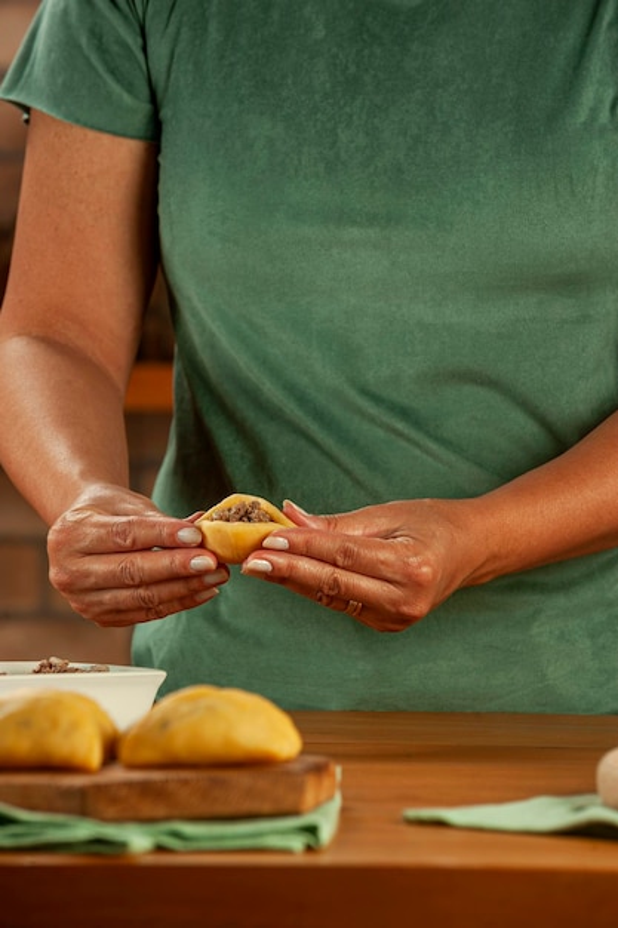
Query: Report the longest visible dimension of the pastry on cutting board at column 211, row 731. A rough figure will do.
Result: Estimated 0.1 m.
